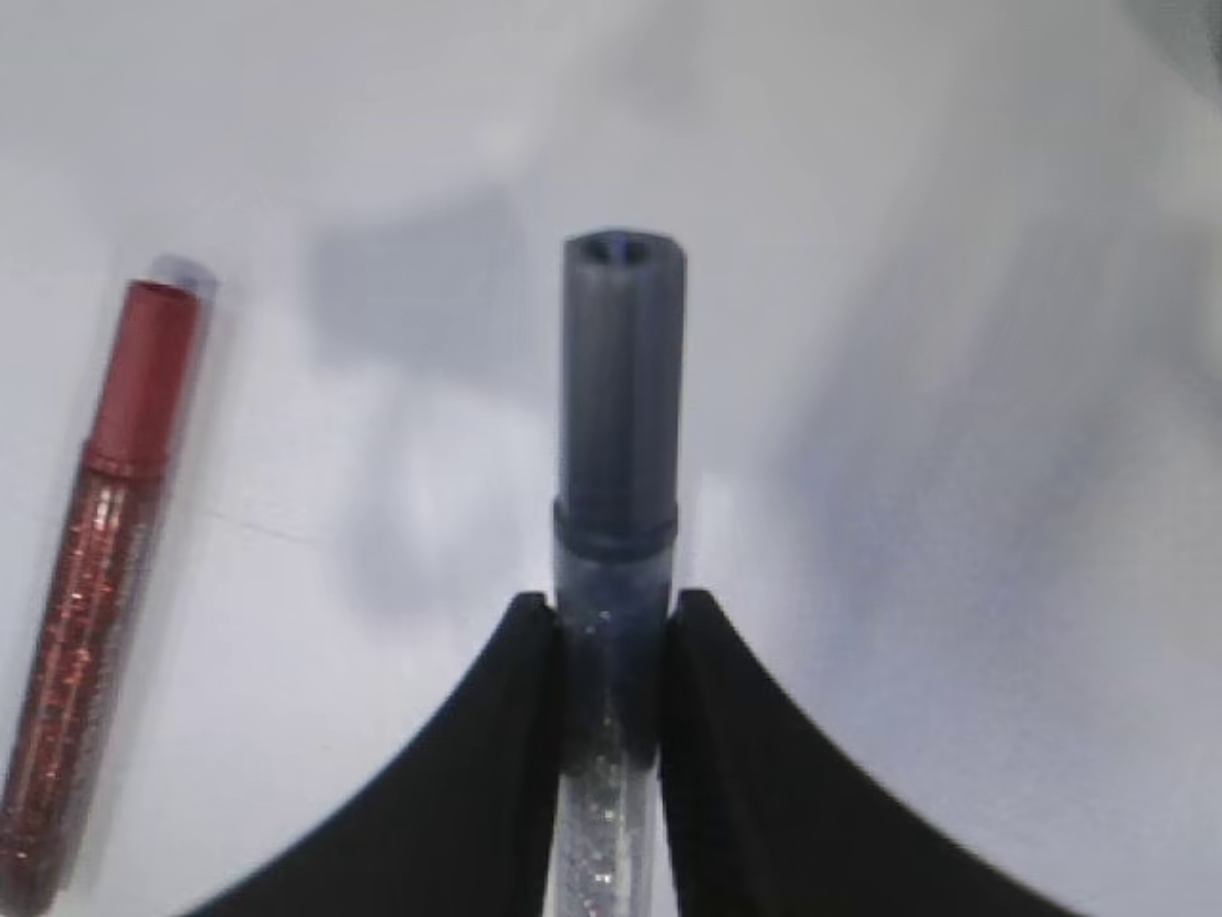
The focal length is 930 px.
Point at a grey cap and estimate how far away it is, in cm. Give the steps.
Position in the image: (619, 430)
Edges: (615, 559), (625, 230)
Size in the image = sqrt((625 - 615)^2 + (559 - 230)^2) = 329 px
Actual size ≈ 3.4 cm
Distance = focal length * actual size / size in the image = 930 * 3.4 / 329 = 9.6 cm
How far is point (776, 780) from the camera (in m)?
0.077
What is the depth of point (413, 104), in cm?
16.0
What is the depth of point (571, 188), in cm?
16.3
